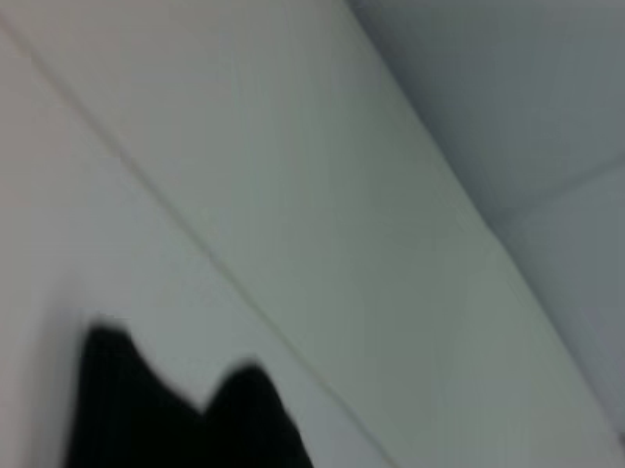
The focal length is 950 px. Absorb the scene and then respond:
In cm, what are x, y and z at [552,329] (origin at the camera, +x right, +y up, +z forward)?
(28.5, -11.5, 112.7)

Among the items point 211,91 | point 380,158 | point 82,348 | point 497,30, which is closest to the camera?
point 82,348

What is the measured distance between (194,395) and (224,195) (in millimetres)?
129

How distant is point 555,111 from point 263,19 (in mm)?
477

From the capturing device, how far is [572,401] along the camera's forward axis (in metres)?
1.018

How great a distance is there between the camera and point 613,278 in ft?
3.659

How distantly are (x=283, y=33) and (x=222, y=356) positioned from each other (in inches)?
14.15

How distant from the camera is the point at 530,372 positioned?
884 mm

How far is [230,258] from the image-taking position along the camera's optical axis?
1.309 ft

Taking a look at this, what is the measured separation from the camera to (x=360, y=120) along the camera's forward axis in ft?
2.440

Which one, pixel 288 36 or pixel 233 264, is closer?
pixel 233 264

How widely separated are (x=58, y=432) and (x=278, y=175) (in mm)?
274

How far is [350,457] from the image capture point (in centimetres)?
41.4

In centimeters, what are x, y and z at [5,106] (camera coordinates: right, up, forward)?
(-9.7, 4.0, 30.6)

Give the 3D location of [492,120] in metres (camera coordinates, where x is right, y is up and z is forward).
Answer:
(0.191, 0.120, 1.017)

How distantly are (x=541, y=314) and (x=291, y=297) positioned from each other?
0.729 m

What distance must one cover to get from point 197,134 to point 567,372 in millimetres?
772

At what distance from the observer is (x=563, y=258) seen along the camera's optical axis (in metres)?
1.107

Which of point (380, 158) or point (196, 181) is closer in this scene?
point (196, 181)

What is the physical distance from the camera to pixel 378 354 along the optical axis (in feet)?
1.687

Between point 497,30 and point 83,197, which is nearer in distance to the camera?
point 83,197

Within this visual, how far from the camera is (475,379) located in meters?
0.683

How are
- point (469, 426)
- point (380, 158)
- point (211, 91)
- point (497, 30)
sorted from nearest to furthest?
point (211, 91)
point (469, 426)
point (380, 158)
point (497, 30)
